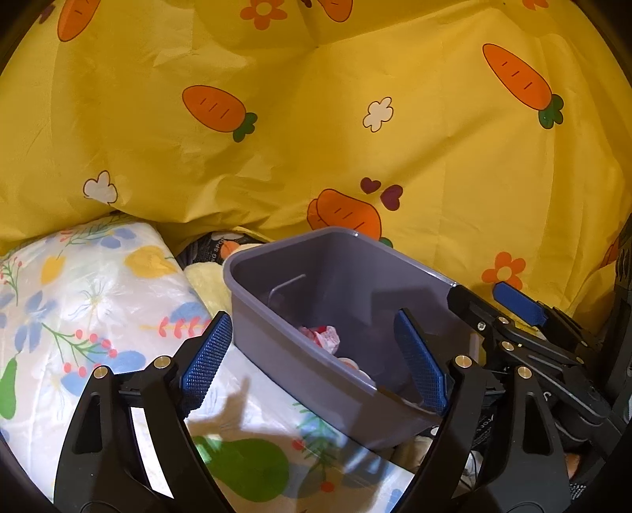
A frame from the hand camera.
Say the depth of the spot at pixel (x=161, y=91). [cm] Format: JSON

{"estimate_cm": 27.8}

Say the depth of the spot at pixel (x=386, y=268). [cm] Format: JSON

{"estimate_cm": 33.6}

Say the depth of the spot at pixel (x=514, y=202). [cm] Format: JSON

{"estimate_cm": 27.3}

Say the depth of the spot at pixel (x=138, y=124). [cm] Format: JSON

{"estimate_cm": 27.1}

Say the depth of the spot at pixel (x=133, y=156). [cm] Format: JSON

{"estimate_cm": 28.4}

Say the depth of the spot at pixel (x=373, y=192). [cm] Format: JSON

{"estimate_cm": 41.4}

